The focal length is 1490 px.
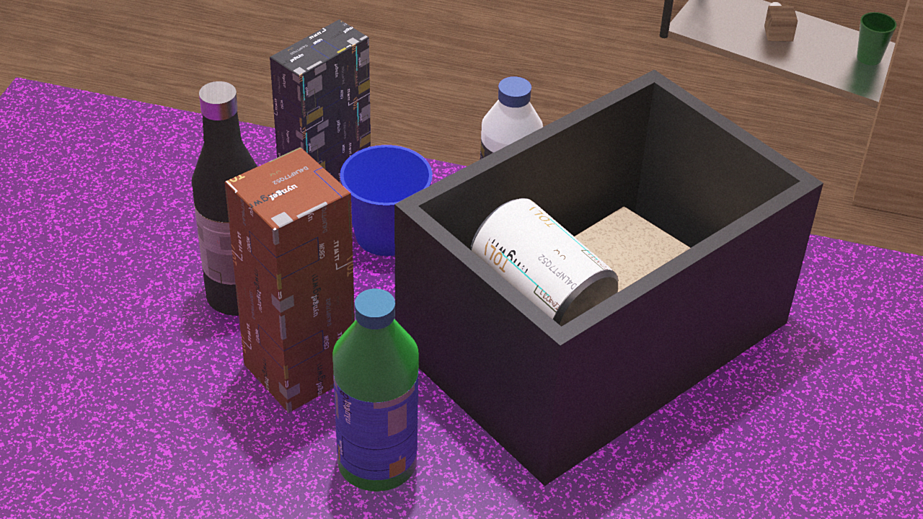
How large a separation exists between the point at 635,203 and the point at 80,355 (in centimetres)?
54.0

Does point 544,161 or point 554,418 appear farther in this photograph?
point 544,161

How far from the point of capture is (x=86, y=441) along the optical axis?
124.3 cm

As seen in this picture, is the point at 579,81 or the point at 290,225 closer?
the point at 290,225

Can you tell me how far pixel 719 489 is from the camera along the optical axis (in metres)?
1.23

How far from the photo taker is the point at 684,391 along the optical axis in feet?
4.27

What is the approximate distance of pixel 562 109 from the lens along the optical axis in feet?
9.20

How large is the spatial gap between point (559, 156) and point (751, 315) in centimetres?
21.8

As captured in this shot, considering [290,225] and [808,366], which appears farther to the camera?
[808,366]

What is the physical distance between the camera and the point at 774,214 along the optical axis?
4.008ft

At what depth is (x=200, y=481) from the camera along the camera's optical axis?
1.22 metres

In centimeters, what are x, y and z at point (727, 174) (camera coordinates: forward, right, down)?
(131.9, 23.6, -7.6)

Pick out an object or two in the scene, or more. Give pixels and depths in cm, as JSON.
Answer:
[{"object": "can", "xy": [543, 261], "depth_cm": 119.9}]

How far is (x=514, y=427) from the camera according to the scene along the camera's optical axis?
122.0 centimetres

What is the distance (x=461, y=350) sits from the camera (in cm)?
123.5

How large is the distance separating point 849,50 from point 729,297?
1.83 m

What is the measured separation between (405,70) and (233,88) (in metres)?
1.67

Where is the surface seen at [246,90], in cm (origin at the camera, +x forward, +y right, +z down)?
(281.6, -40.7, -32.0)
